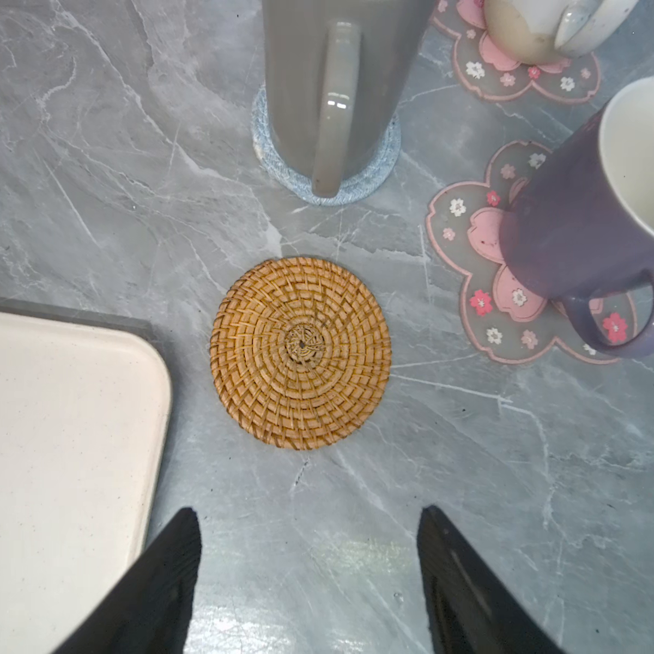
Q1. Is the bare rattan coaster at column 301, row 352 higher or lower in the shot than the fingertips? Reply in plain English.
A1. The bare rattan coaster at column 301, row 352 is higher in the shot.

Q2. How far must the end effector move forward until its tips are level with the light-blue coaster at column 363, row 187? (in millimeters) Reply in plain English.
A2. To be level with the light-blue coaster at column 363, row 187, the gripper must still advance 193 mm.

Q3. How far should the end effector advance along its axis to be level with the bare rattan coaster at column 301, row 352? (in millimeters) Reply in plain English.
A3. Counting only the direction the gripper points, the bare rattan coaster at column 301, row 352 is ahead of the jaw tips by 124 mm.

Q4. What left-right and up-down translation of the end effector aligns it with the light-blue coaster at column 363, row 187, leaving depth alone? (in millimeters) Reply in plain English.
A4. To aim the arm at the light-blue coaster at column 363, row 187, jog it 40 mm to the right and 49 mm up.

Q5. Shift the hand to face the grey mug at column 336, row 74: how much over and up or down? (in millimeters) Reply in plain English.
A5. For the TCP to aim directly at the grey mug at column 336, row 74, the required in-plane correction is 13 mm to the right and 102 mm up.

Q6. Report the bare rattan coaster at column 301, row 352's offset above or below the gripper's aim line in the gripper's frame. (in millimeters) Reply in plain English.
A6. The TCP, moving up or down in the gripper's frame to center on the bare rattan coaster at column 301, row 352, needs to go 28 mm down.

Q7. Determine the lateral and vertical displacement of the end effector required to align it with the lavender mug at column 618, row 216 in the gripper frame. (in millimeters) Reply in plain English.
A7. The alignment correction needed for the lavender mug at column 618, row 216 in the gripper frame is 141 mm to the right and 51 mm up.

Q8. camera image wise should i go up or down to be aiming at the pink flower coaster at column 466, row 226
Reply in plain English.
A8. To line up on the pink flower coaster at column 466, row 226, the camera view shows the gripper should go up.

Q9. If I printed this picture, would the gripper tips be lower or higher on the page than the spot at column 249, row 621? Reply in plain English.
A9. The gripper tips are higher in the picture.

